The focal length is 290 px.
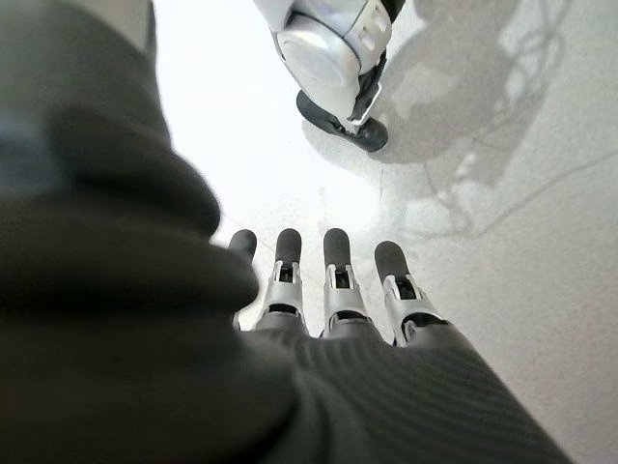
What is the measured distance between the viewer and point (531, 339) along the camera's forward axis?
1.716 ft

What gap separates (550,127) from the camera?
454 mm

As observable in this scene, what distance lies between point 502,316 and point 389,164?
352mm

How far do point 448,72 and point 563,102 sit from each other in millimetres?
182

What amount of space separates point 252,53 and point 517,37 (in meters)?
0.45

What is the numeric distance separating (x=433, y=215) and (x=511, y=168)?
14.1 cm

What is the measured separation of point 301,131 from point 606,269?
0.58m

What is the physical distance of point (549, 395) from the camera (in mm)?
534

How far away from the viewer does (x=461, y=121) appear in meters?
0.49

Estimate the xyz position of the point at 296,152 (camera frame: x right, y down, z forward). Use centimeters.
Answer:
(2.4, -16.5, 57.5)

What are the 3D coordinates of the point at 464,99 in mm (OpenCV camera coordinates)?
(304, -228, 481)

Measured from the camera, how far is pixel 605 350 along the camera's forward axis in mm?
488

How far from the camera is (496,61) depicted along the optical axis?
0.46m

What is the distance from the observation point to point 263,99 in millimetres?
569

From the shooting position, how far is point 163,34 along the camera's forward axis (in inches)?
23.03

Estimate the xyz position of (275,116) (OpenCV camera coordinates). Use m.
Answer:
(-0.018, -0.235, 0.571)

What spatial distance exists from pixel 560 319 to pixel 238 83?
0.75 m

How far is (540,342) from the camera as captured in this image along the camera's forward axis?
20.49 inches
